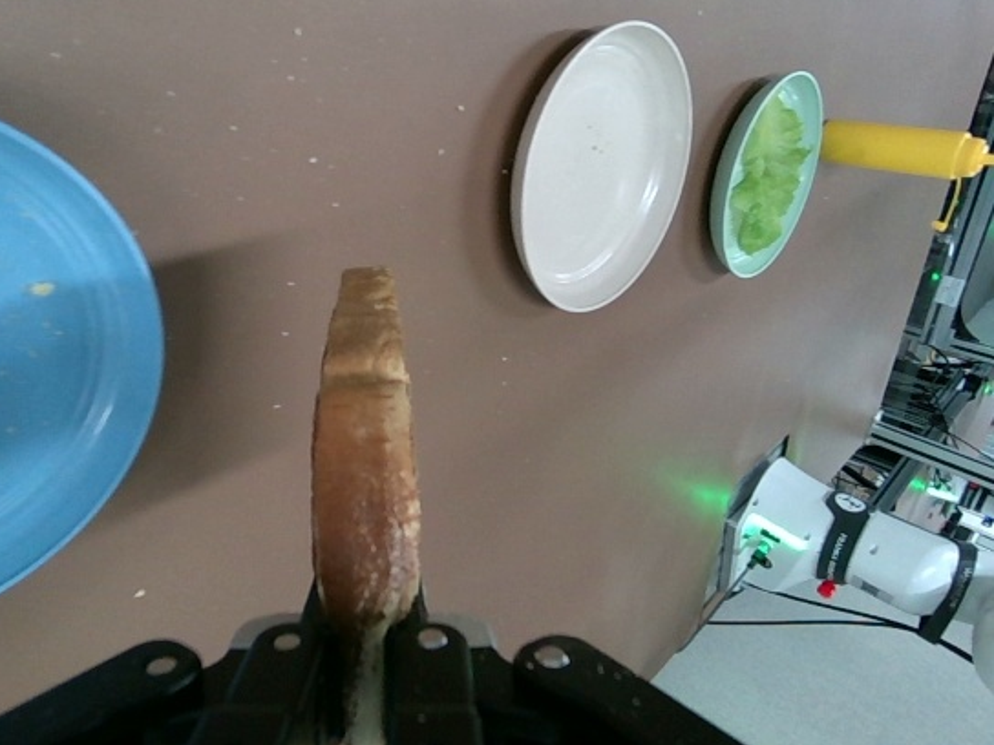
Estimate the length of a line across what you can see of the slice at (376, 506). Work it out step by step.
Real size: about 1.8 cm
Edges: (313, 506), (419, 506)
Size in the image = 419 - 313 = 106 px
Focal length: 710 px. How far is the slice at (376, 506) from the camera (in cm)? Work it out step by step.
Depth = focal length * real size / size in the image = 710 * 1.8 / 106 = 12.1 cm
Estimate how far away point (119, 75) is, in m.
0.276
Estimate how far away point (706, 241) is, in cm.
68.3
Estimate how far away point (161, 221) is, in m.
0.307
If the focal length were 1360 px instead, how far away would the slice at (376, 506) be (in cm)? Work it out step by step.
Depth = focal length * real size / size in the image = 1360 * 1.8 / 106 = 23.1 cm
